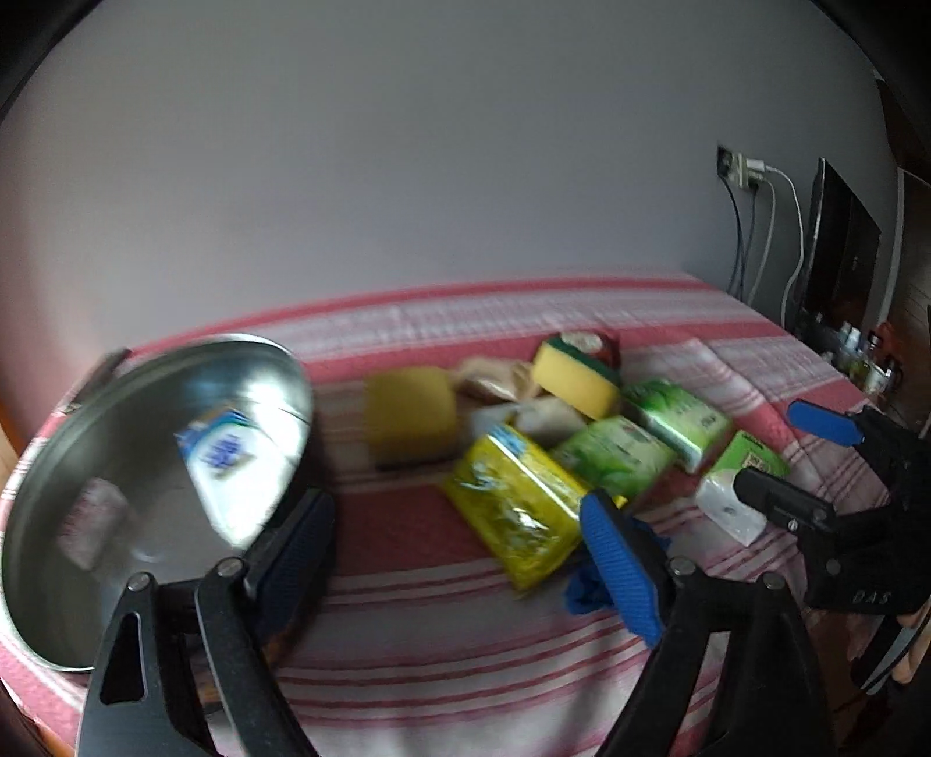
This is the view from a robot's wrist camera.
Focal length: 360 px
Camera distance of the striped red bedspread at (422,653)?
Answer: Approx. 12 cm
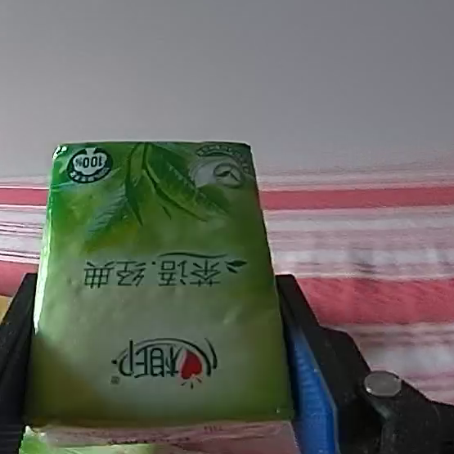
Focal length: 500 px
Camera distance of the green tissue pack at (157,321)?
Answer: Approx. 9 cm
